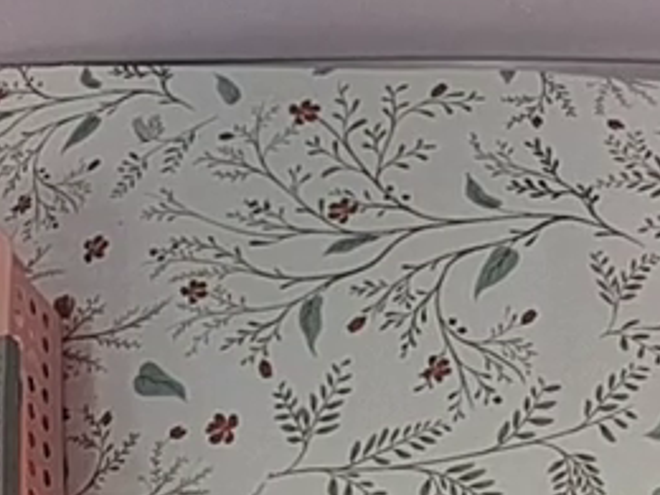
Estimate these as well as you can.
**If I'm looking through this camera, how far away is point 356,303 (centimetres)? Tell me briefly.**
Somewhere near 43 cm.

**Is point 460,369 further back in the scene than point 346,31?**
no

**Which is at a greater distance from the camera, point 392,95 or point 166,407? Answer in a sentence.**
Point 392,95 is the more distant one.

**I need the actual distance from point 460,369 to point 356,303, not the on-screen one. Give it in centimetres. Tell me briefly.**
About 6 cm, straight-line.

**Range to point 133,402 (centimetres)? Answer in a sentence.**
It's 43 cm away.

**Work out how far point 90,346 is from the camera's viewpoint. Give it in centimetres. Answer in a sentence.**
It's roughly 46 cm from the lens.

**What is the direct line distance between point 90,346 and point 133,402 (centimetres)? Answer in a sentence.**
I'd say 4 cm.

